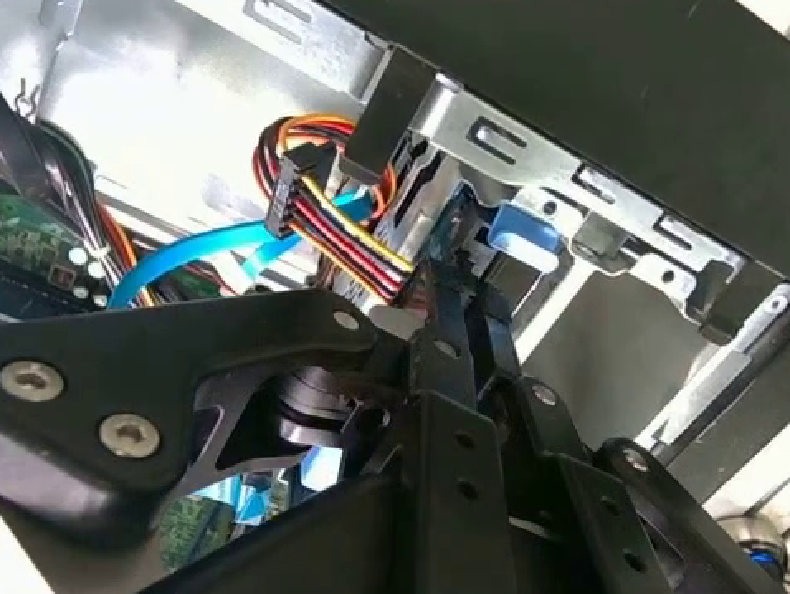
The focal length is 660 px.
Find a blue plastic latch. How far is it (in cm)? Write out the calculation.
Pixel: (519, 234)
Edge pixels: (494, 222), (559, 254)
Size in the image = sqrt((559 - 494)^2 + (254 - 222)^2) = 72 px
Physical size ≈ 1.6 cm
Depth = focal length * physical size / size in the image = 660 * 1.6 / 72 = 14.7 cm
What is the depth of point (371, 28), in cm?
11.6
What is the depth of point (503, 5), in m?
0.113
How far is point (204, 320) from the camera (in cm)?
9.3
